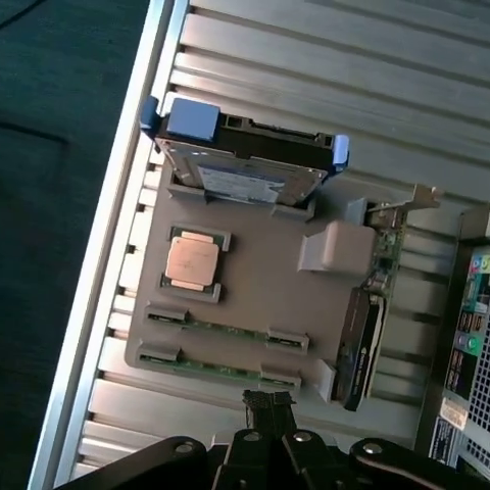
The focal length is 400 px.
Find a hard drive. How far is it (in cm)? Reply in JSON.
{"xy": [233, 157], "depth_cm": 23.2}
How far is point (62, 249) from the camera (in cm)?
121.9
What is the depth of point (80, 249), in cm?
121.9
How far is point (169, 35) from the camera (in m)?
0.387
